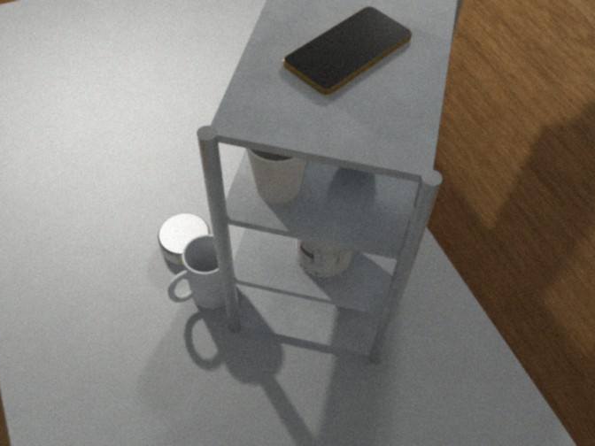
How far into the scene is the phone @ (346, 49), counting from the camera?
About 667 millimeters
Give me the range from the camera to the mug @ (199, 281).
About 907 millimeters
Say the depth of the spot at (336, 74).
About 643 millimeters
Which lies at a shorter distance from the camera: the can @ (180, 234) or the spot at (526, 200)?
The can @ (180, 234)
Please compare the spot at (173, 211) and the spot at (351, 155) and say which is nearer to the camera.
The spot at (351, 155)
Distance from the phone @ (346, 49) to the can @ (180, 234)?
About 471 millimeters
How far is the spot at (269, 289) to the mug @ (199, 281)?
About 130 millimeters
